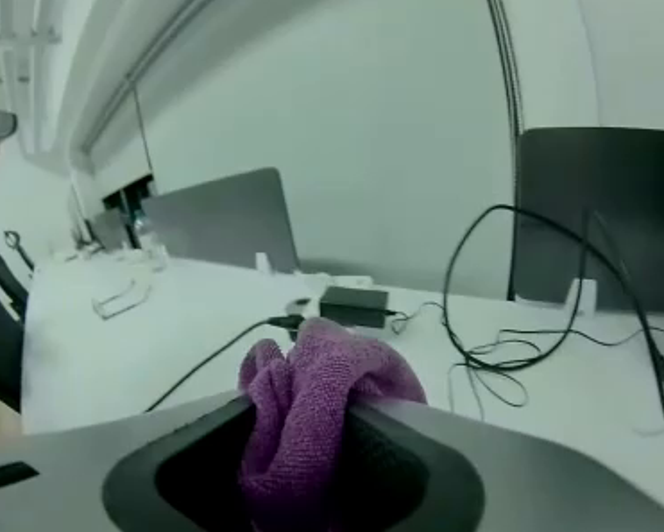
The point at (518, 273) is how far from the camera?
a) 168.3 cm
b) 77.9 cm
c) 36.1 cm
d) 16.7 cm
c
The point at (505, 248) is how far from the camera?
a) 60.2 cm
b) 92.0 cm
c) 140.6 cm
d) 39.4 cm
a
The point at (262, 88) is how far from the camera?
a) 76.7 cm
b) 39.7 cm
a
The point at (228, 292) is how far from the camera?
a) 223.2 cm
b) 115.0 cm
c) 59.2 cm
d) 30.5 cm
c
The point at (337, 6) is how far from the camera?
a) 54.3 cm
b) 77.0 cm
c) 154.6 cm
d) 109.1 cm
a
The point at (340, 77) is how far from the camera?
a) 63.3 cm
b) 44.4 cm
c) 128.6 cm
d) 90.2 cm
a
